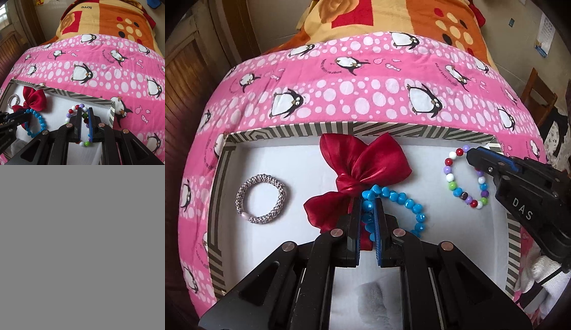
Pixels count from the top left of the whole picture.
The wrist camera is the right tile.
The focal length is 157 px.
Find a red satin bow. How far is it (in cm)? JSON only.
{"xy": [366, 167], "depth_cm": 13.7}
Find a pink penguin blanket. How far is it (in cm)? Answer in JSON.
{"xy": [368, 89], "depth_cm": 19.1}
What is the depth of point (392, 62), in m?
0.206
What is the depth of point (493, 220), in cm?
14.0
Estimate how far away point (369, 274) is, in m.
0.117
